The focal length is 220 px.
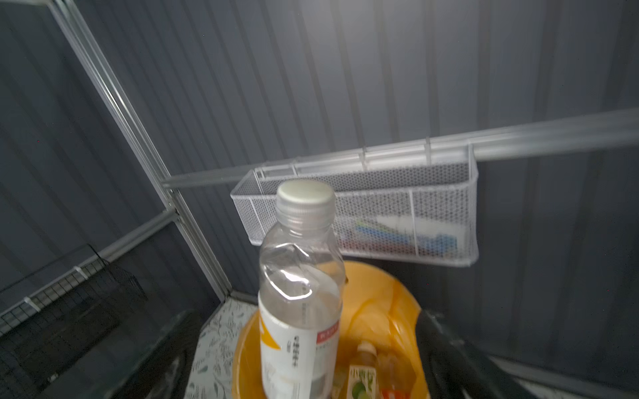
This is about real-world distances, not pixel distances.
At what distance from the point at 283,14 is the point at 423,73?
0.750 ft

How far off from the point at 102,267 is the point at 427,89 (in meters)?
0.82

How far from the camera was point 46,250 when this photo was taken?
0.52 meters

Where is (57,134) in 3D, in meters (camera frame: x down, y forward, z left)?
(-0.135, 0.534, 0.598)

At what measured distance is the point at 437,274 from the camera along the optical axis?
45.7 centimetres

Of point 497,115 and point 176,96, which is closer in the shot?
point 497,115

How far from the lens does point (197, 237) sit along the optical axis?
81.8 centimetres

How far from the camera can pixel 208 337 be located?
28.93 inches

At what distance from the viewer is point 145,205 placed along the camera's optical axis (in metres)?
0.69

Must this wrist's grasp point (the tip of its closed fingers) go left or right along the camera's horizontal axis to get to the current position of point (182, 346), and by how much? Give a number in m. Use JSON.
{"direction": "left", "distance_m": 0.046}

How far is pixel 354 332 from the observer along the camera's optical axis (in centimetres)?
42.9

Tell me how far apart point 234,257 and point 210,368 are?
1.002 feet

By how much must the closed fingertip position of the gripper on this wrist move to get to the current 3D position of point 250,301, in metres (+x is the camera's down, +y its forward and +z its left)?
(0.314, 0.721, 0.207)

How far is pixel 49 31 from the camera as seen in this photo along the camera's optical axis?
1.723 ft

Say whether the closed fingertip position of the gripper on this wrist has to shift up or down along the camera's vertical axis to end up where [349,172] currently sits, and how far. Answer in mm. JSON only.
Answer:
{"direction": "up", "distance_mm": 88}

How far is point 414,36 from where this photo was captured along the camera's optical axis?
29.3 cm

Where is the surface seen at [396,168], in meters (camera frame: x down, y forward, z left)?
(-0.040, 0.362, -0.143)

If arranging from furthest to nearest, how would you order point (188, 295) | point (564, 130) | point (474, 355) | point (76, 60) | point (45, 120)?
1. point (188, 295)
2. point (76, 60)
3. point (45, 120)
4. point (564, 130)
5. point (474, 355)

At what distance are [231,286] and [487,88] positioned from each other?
0.97m

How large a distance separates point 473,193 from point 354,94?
0.22 metres

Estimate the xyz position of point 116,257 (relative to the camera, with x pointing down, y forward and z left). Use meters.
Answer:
(0.163, 0.614, 0.525)

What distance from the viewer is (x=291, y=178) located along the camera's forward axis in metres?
0.47

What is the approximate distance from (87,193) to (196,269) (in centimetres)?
39.8

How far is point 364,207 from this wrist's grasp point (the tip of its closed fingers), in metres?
0.24

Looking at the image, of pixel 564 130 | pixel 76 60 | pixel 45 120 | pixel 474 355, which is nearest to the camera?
pixel 474 355

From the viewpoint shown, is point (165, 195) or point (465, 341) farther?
point (165, 195)

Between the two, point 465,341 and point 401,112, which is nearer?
point 465,341
